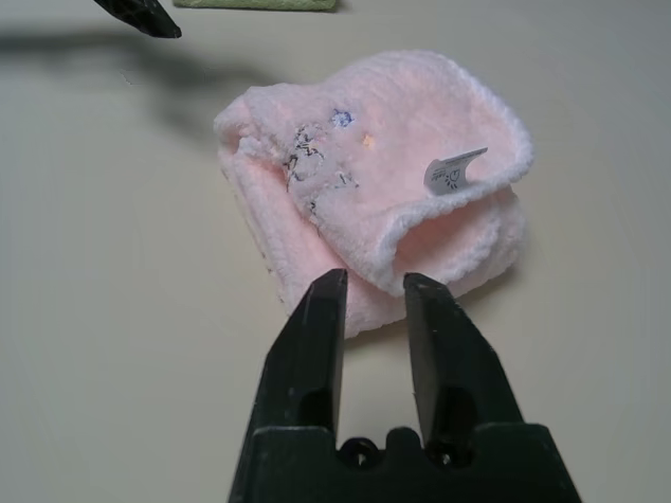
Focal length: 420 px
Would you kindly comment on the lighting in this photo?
The lighting is fairly soft and a little dim, with a blurry shadow at the upper left.
what depth is the surface at (524, 22) at
Answer in a sentence.
From the lens, the surface at (524, 22) is about 50.6 centimeters away.
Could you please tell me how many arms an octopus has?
An octopus has eight arms.
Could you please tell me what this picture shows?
A folded, fluffy pink cloth lies on a pale surface in front of a pair of dark gripper fingers.
Please estimate how far the surface at (510, 418) lies from the surface at (376, 469). Answer in a sentence.
Measured in 3D, the distance from the surface at (510, 418) to the surface at (376, 469) is 2.7 centimeters.
I'd like to know which is nearer the camera: the small white label near (455, 173) or the surface at (186, 220). Answer in a sentence.
For the small white label near (455, 173) versus the surface at (186, 220), closer to the camera is the small white label near (455, 173).
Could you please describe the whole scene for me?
A plain, pale surface fills most of the view, with a soft pink cloth folded over itself near the middle. Two dark gripper fingers reach in from the bottom edge, another dark object pokes in at the upper left, and part of something green shows along the top edge.
What's the camera's distance to the surface at (376, 469)? Answer in a sentence.
The distance between the lens and the surface at (376, 469) is 6.1 centimeters.
